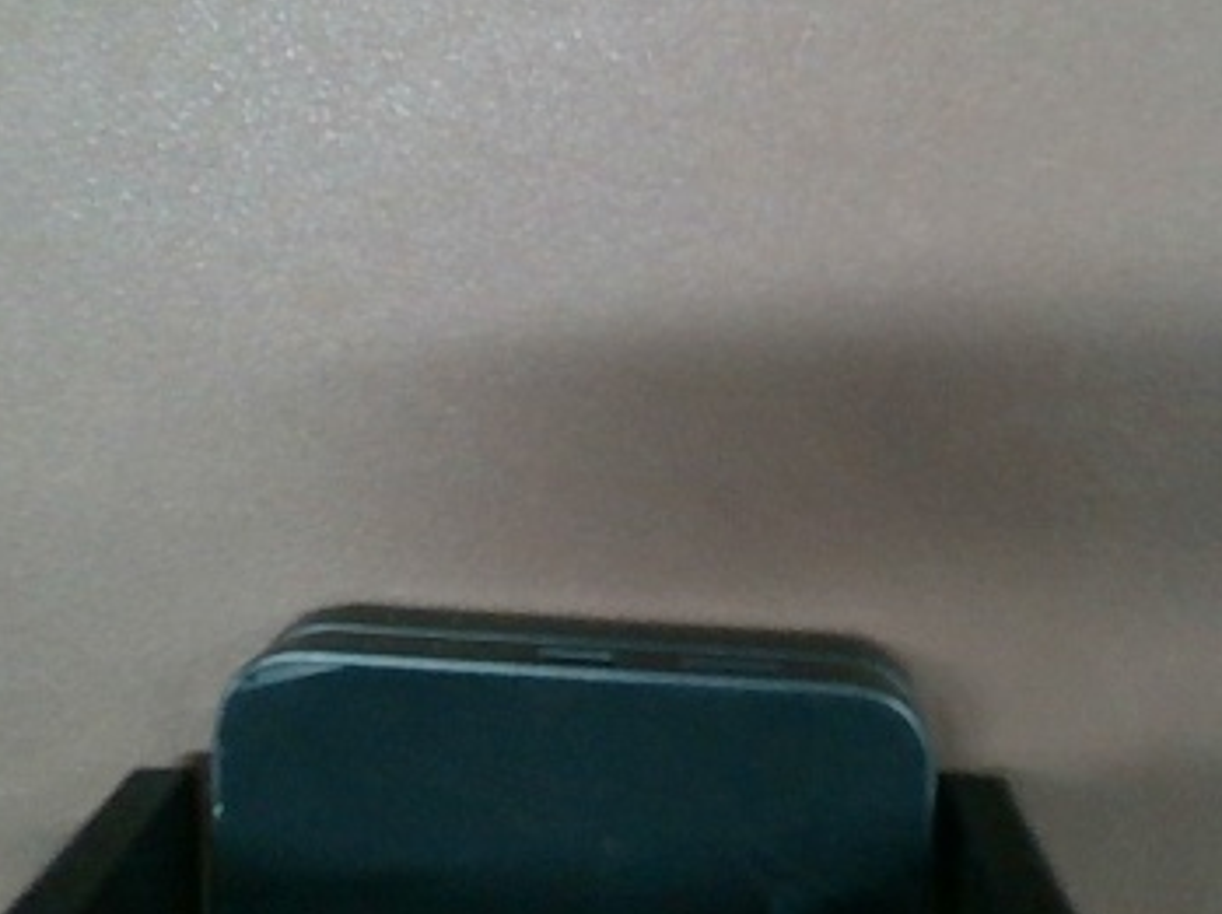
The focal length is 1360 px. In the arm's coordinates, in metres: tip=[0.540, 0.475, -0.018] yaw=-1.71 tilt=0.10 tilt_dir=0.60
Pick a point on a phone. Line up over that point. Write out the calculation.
Phone: at (572, 887)
Where the gripper would land: (581, 817)
Gap right in the image ≈ 0.003 m
Gap up in the image ≈ 0.005 m, after correcting for the viewing angle (in raw pixels, the point is below the landing spot)
Image right, in the arm's axes = (cos(yaw), sin(yaw)) = (cos(-1.71), sin(-1.71)) = (-0.139, -0.990)
Image up, in the arm's axes = (-sin(yaw), cos(yaw)) = (0.990, -0.139)
Move = gap right · image right + gap up · image up = 0.003 · (-0.139, -0.990) + 0.005 · (0.990, -0.139) = (0.005, -0.004) m
New position = tip + move = (0.540, 0.475) + (0.005, -0.004) = (0.545, 0.471) m
Distance to move = √(0.005² + (-0.004)²) = 0.006 m
Lined up to begin with (within 0.02 m)? 0.006 < 0.02, so yes
